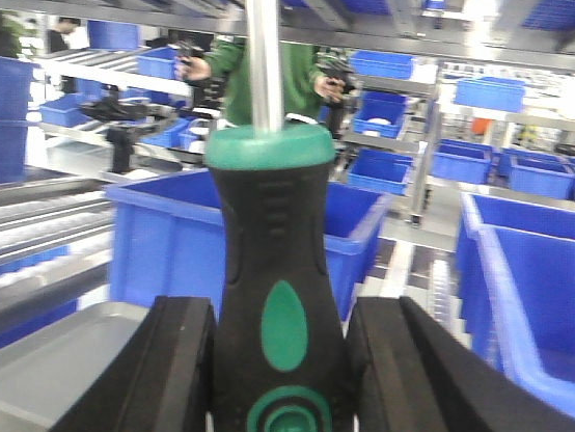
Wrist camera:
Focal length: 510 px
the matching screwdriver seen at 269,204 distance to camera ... 11 centimetres
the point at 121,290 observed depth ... 71 centimetres
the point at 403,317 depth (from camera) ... 11 centimetres
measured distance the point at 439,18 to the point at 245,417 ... 107 centimetres
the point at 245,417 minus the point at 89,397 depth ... 2 centimetres
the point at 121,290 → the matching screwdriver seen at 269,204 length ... 65 centimetres
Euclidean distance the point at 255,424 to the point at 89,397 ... 4 centimetres
